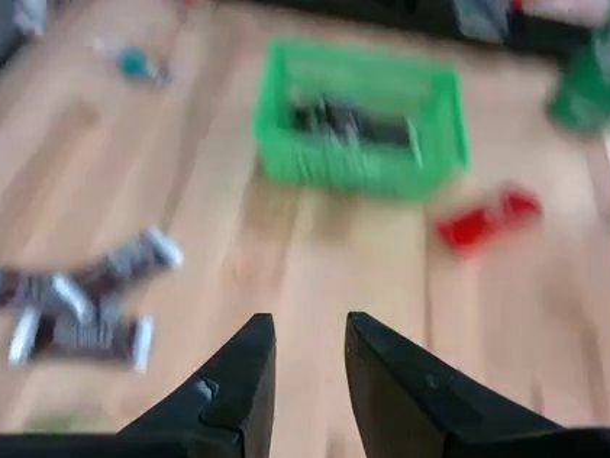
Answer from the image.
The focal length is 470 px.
the green basket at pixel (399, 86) distance from fingertips: 33.4 centimetres
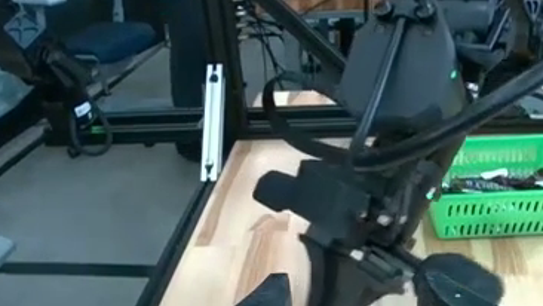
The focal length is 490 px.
the green basket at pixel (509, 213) distance from fingertips: 36.4 centimetres
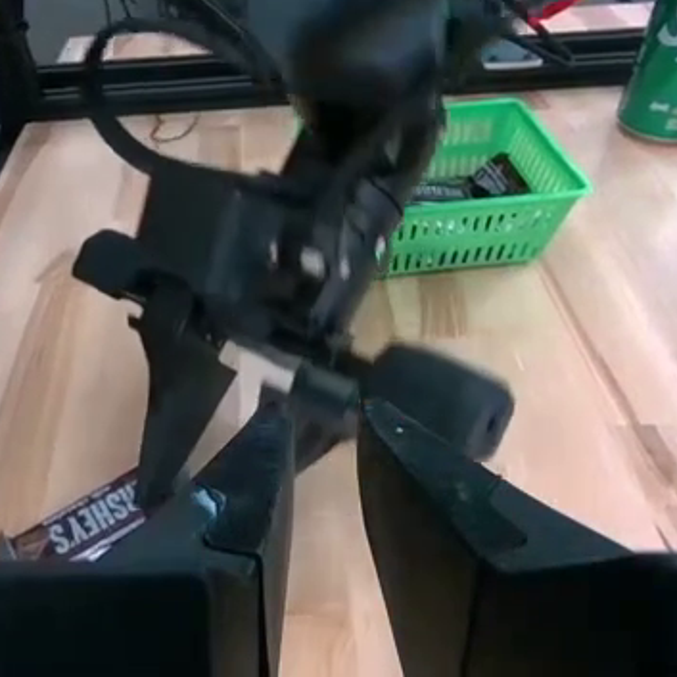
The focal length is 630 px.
the green basket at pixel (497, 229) distance from fingertips: 27.5 centimetres
